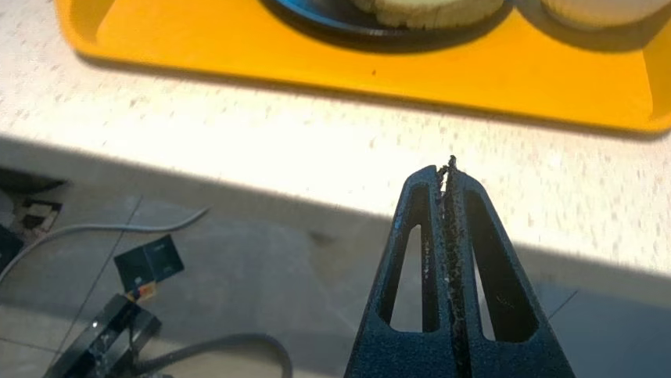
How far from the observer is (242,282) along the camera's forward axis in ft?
3.80

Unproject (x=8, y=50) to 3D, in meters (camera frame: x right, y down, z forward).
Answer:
(-0.199, -0.084, 0.334)

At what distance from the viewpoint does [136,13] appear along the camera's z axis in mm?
351

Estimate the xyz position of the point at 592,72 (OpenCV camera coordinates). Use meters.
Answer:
(0.170, -0.078, 0.322)

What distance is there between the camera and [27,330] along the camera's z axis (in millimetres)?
1113

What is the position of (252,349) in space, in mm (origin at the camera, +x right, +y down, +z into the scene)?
(-174, 339, 1076)

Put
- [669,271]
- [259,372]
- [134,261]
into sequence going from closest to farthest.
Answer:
[669,271] < [259,372] < [134,261]

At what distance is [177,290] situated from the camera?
1.15m

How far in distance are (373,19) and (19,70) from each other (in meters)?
0.22

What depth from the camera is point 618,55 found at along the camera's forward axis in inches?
12.96

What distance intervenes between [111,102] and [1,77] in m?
0.07

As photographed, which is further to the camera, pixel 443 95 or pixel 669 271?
pixel 443 95

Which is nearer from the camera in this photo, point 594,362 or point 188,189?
point 188,189

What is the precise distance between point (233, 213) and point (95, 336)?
2.938 feet

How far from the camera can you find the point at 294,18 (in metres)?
0.34

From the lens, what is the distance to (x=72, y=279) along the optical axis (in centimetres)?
117.5

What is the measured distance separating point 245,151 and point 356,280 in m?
0.90

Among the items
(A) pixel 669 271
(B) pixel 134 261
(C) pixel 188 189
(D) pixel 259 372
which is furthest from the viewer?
(B) pixel 134 261

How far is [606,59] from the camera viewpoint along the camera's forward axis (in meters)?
0.33

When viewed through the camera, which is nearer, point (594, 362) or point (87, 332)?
point (594, 362)

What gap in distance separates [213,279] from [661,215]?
1.03 metres

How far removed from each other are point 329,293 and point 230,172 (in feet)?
2.92

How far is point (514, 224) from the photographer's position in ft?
0.87
